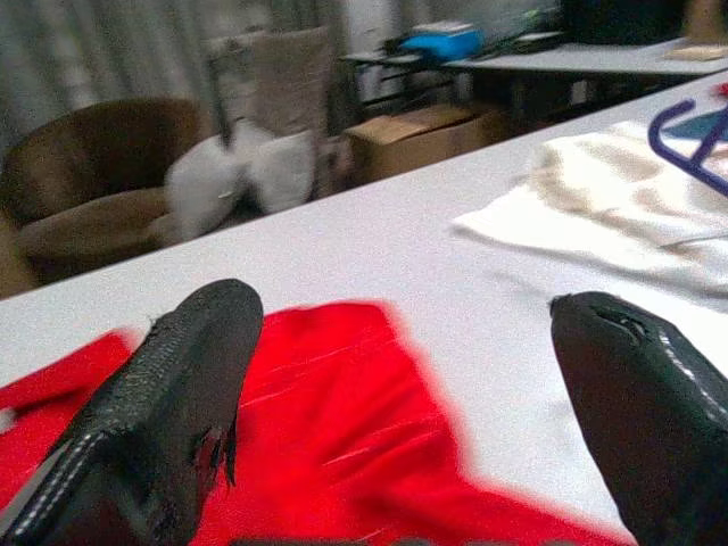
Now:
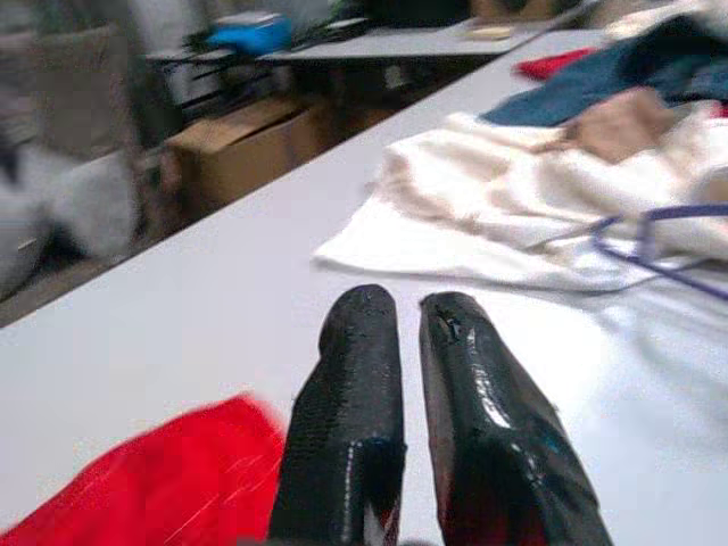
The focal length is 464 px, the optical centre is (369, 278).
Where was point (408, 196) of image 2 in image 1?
[553, 188]
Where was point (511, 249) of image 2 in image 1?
[645, 245]
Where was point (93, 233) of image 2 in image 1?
[275, 196]
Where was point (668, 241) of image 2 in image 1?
out of view
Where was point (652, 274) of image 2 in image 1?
out of view
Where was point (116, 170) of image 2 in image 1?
[302, 146]
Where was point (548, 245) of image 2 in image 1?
[686, 245]
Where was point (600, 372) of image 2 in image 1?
hidden
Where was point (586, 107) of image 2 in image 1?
out of view
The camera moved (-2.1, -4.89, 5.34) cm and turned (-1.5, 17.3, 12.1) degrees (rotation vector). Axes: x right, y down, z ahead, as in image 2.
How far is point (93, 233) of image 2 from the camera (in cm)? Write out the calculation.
In image 1: (275, 196)
Lens distortion: small
Without the rotation = (275, 196) rotated by (1.5, -17.3, -12.1) degrees = (95, 213)
Shift in y = 213 - 233 = -20 px
Pixels from centre = 213 - 278 = -65 px
Depth = (focal length * move down - pixels from centre * move ahead) / shift = (464 * (-4.89) - (-65) * 5.34) / (-20) = (-2268.96 - (-347.1)) / (-20) = -1921.86 / (-20) = 96.1 cm
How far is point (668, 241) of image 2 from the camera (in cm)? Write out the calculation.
In image 1: out of view, so can't triangulate
Depth ≈ 33.1 cm
